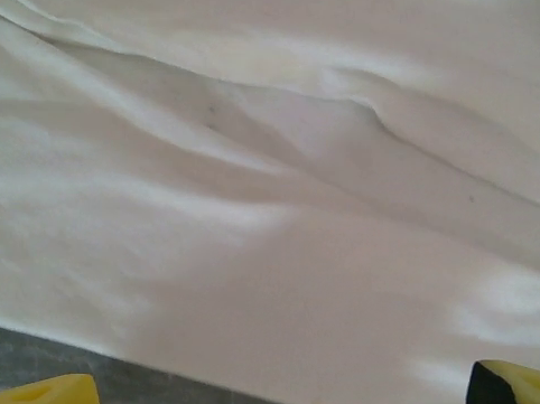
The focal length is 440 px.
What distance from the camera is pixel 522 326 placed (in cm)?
22.2

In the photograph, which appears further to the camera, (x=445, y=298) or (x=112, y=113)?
(x=445, y=298)

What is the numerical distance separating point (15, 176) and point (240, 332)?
0.366 ft

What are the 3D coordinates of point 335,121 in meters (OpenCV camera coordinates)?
(0.030, -0.037, 0.203)

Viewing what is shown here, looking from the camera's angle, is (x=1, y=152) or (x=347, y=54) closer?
(x=1, y=152)

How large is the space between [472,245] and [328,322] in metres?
0.083

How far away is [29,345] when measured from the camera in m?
0.174

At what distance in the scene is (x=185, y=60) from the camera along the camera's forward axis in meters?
0.188

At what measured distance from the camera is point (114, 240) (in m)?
0.181

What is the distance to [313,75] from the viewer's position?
200 mm

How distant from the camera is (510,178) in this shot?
0.223 m

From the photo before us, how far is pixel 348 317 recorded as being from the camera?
20.3cm

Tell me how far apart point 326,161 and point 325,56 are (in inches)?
1.87

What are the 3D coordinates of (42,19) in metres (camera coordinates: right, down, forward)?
(-0.089, -0.072, 0.176)

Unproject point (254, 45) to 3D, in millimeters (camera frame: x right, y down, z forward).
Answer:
(-6, -68, 194)

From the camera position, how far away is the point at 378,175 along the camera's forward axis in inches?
8.17

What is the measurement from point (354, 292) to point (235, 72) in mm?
113

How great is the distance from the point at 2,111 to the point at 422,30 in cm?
18.7

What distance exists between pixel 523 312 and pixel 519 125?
0.097 m

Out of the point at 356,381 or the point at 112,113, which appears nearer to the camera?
the point at 112,113

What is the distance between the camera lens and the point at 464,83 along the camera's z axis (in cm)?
21.7
